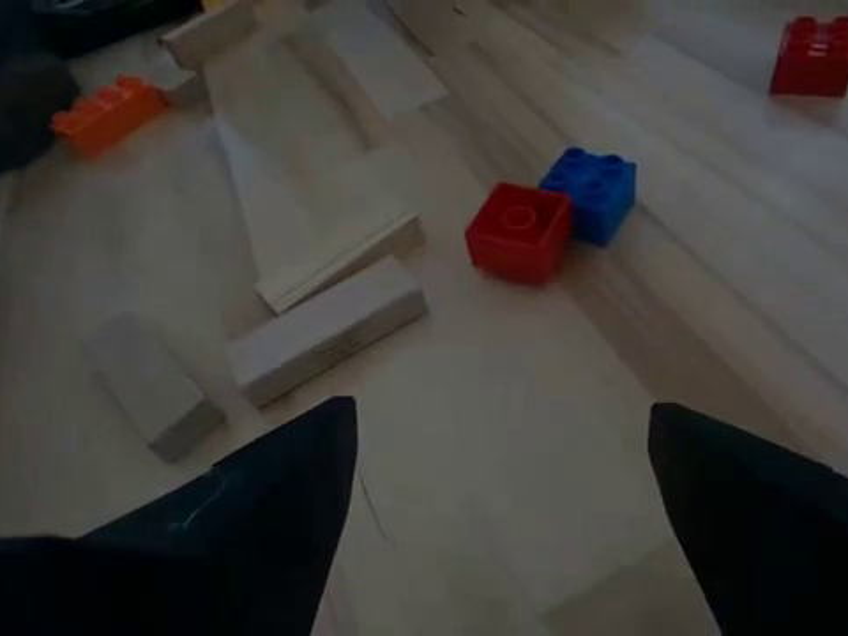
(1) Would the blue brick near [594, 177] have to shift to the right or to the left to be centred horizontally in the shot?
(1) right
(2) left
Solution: 2
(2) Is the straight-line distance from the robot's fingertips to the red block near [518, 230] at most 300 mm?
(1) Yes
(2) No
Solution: 1
